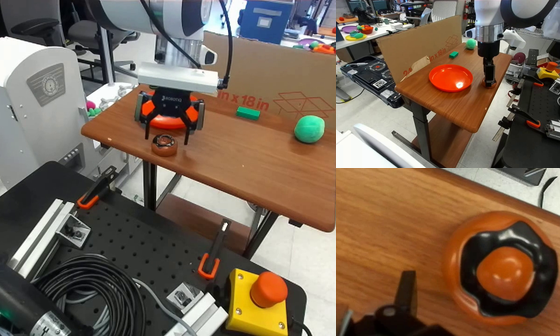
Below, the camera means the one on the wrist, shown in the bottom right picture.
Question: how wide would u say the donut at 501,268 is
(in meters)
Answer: 0.067 m

